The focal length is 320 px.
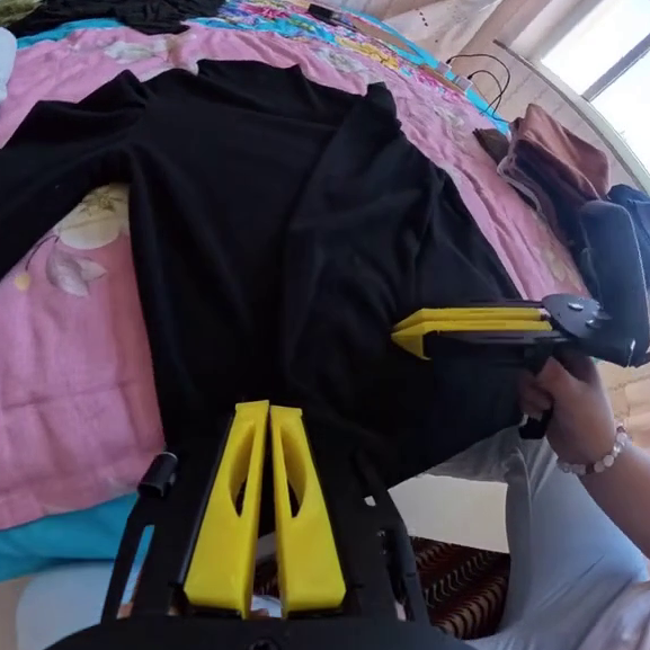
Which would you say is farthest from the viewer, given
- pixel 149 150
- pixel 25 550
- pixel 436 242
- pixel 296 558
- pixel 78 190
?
pixel 436 242

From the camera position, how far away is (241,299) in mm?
226

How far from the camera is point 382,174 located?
1.181 feet

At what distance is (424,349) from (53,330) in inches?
10.66

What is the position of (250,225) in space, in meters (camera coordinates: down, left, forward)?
(-0.086, 0.060, 0.263)

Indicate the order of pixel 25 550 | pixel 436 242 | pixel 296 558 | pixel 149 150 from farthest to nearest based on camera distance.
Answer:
pixel 436 242 → pixel 149 150 → pixel 25 550 → pixel 296 558

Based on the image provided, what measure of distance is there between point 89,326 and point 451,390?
12.25 inches

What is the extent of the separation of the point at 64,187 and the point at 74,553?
0.283 meters

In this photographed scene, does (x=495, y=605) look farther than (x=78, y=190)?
Yes

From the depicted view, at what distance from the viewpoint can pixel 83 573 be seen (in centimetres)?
13.1

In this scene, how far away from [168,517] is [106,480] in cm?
14.3

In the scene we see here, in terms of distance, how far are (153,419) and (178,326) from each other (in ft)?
0.217

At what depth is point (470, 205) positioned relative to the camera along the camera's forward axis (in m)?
0.480

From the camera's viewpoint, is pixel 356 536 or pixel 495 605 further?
pixel 495 605

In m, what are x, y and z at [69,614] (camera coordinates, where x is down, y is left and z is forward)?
(0.186, 0.170, 0.102)

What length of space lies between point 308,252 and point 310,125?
0.236 meters

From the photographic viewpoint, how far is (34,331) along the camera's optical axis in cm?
16.0

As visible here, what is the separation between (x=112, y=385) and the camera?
17.3 centimetres

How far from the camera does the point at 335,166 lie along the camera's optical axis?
342 mm

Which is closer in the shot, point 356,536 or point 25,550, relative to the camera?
point 356,536

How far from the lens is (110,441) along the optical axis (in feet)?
0.524

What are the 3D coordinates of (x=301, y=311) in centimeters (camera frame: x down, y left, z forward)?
(-1.0, 1.7, 23.9)

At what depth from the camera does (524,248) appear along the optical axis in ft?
1.676
